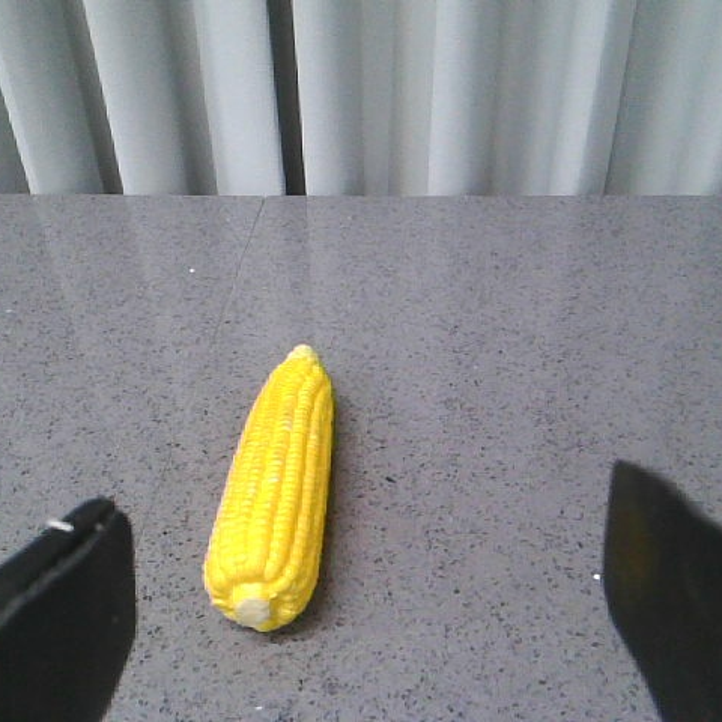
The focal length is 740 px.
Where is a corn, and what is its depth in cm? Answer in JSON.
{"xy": [262, 563], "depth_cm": 29.9}
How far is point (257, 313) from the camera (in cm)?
53.3
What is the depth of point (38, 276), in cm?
58.3
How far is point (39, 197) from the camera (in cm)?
70.3
